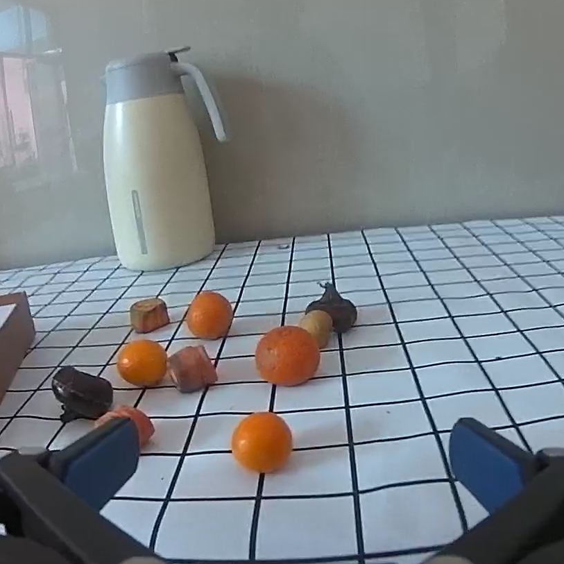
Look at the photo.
Teleop here, how wide is the small orange at 261,435 so I can set the jaws?
A. 0.5 inches
B. 1.2 inches
C. 0.3 inches
B
What's the camera depth reading for the small orange at 261,435?
A. 9.7 inches
B. 2.7 inches
C. 5.1 inches
A
